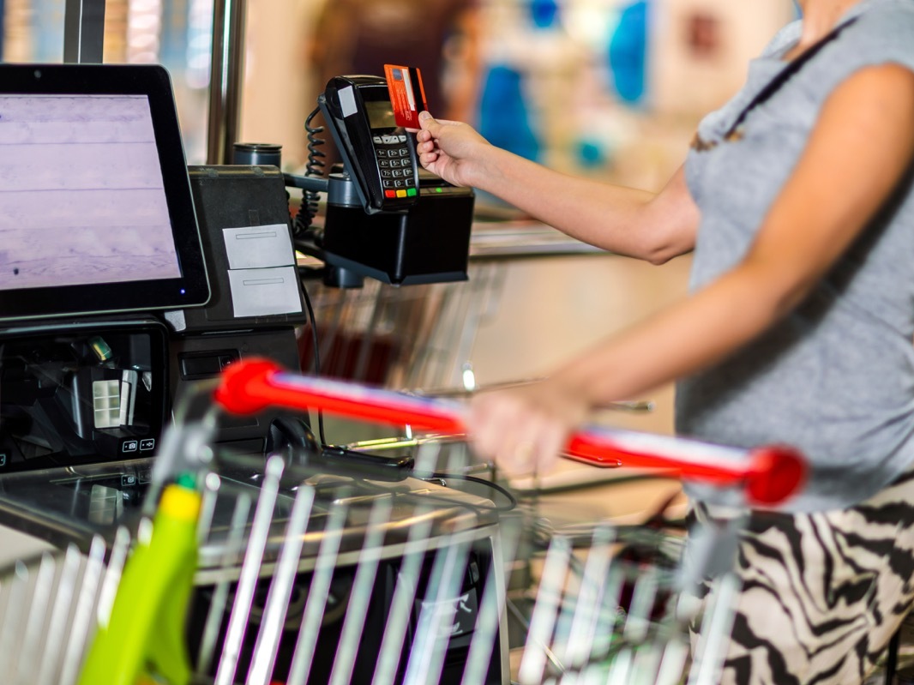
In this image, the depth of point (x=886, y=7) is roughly 176 cm.
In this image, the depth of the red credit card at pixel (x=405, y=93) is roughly 234 cm.
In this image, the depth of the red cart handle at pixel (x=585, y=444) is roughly 156 cm.
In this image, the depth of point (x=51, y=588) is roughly 194 cm.
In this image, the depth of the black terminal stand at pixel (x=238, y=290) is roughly 228 cm.
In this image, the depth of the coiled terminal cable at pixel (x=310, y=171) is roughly 251 cm.
